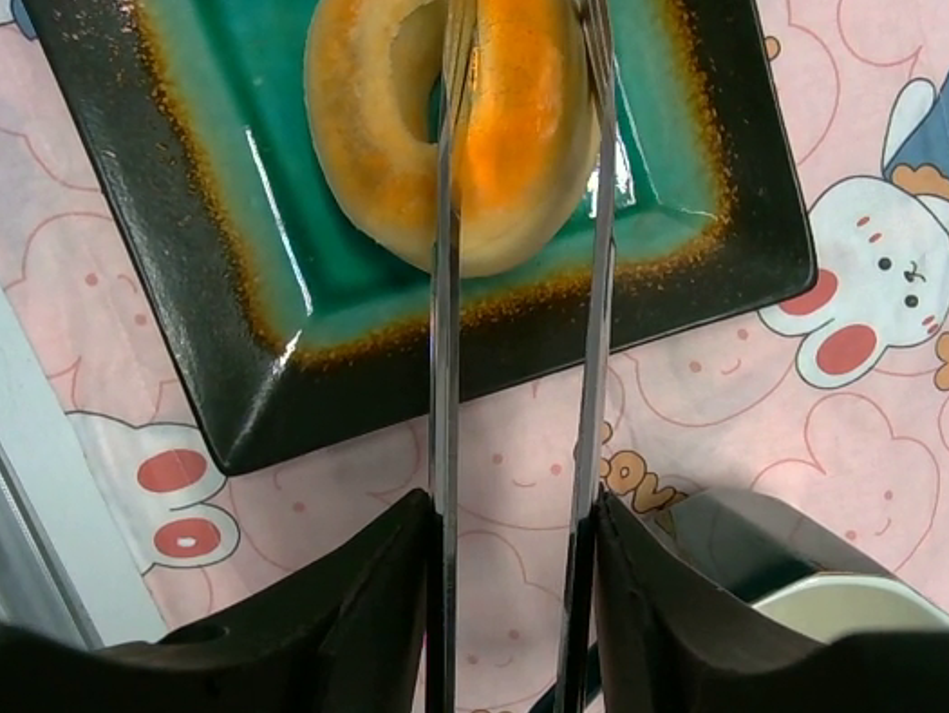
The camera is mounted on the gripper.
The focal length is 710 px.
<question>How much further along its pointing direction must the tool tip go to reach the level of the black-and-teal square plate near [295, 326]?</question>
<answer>9.3 cm</answer>
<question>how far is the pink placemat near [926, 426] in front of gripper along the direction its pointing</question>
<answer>8.9 cm</answer>
